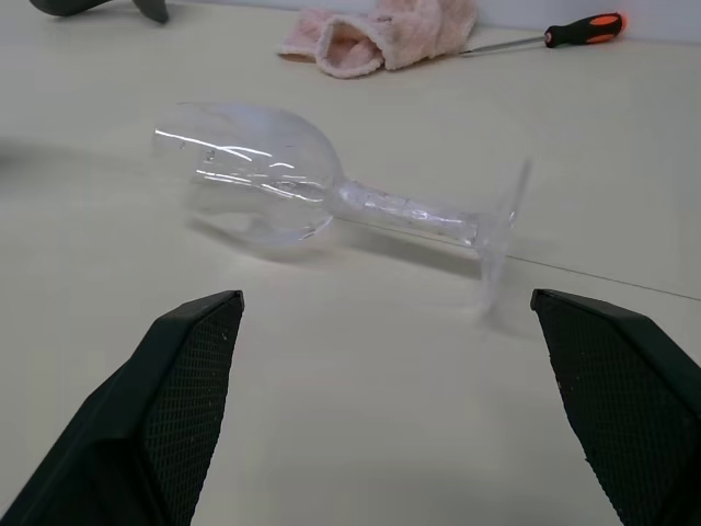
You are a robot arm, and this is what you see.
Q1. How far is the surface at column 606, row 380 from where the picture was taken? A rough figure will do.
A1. 3 in.

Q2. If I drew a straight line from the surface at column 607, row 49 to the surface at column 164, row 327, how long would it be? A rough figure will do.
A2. 22 in.

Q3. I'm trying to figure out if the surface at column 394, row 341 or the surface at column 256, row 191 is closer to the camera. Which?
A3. The surface at column 394, row 341.

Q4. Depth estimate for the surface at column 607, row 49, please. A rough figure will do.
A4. 18 in.

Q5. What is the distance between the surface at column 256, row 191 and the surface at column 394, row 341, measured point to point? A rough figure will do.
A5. 4 in.

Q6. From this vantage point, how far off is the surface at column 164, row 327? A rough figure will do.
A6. 3 in.

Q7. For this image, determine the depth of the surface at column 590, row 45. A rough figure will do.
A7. 19 in.

